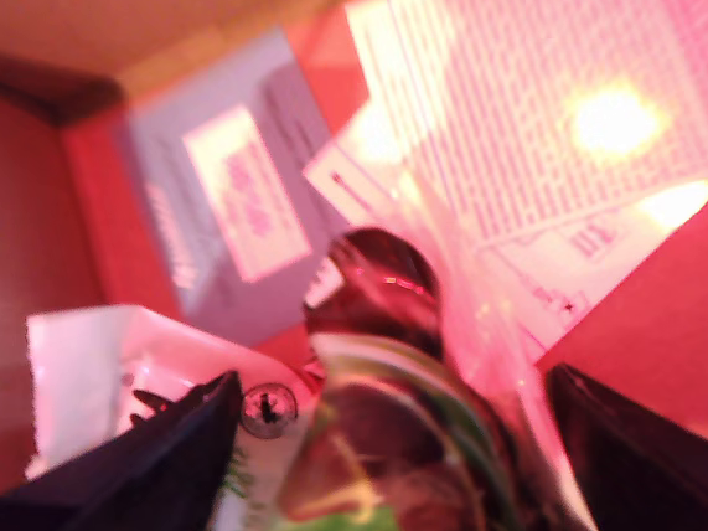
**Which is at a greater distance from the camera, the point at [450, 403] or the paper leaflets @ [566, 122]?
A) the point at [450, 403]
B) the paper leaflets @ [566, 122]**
B) the paper leaflets @ [566, 122]

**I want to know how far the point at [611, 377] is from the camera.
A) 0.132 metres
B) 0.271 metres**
A) 0.132 metres

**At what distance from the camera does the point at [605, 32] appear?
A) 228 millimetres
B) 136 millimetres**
B) 136 millimetres

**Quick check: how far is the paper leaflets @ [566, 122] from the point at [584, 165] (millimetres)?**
12 millimetres

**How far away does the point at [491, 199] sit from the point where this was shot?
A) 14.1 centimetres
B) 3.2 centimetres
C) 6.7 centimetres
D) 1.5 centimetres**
A) 14.1 centimetres

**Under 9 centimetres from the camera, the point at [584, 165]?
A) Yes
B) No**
B) No

